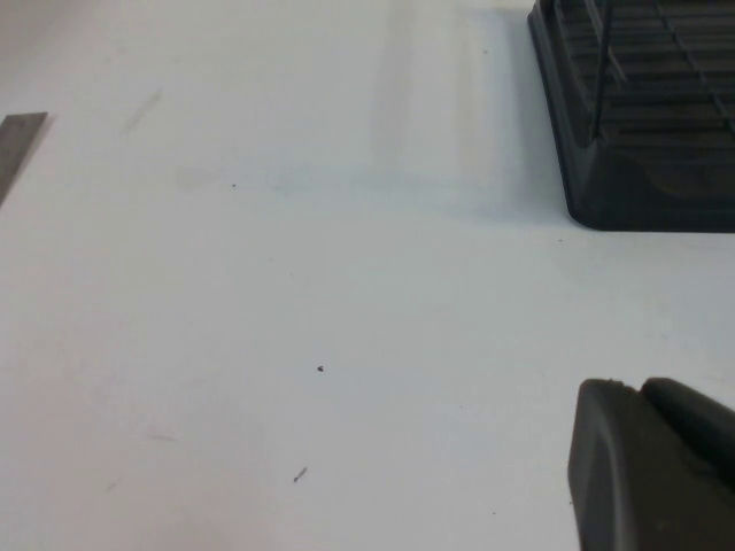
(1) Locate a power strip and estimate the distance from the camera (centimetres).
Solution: power strip not found
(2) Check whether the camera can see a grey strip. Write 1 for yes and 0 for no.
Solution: 1
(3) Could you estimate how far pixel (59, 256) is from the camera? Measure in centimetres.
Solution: 38.7 cm
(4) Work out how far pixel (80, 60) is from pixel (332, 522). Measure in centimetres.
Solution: 44.5 cm
